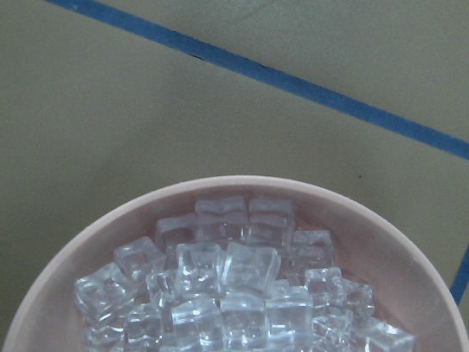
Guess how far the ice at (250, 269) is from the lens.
The ice at (250, 269) sits about 197 mm away.

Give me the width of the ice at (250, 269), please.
Looks like 26 mm.

